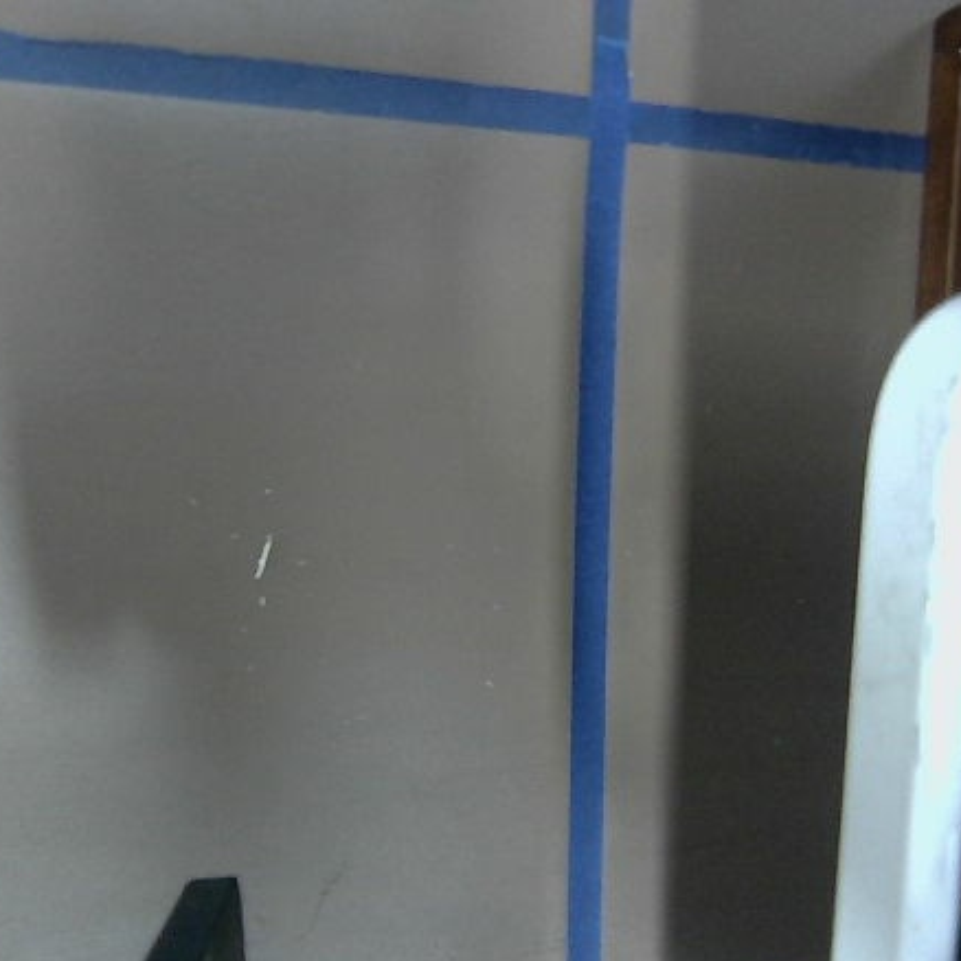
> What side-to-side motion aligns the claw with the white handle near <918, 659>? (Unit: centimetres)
4.9 cm right.
